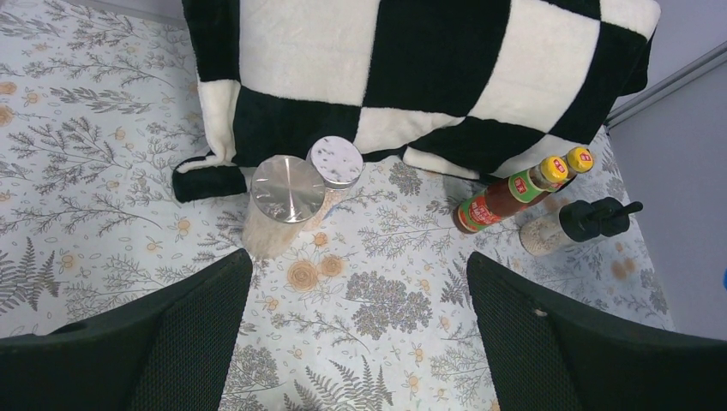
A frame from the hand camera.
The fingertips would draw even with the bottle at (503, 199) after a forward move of 252 mm.
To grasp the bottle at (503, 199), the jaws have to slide right.
